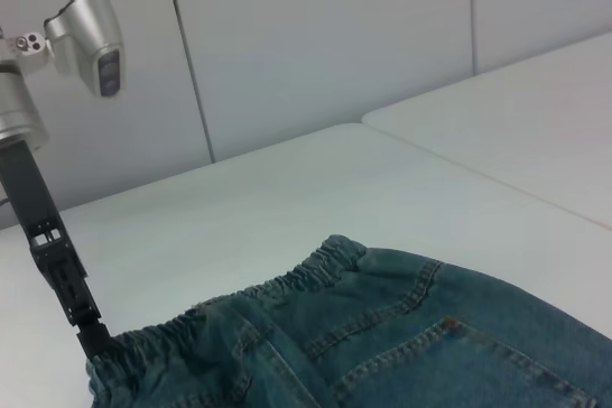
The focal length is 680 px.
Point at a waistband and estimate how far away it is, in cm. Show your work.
Pixel: (137, 350)
Endpoints: (90, 376), (360, 244)
Size in pixels = √((360 − 90)² + (376 − 244)²) = 301 px
True size ≈ 22.6 cm
Distance from the camera = focal length × true size / size in pixels = 680 × 22.6 / 301 = 51.1 cm
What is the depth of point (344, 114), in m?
0.901
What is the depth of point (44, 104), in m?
0.765
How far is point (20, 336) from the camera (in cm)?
57.7
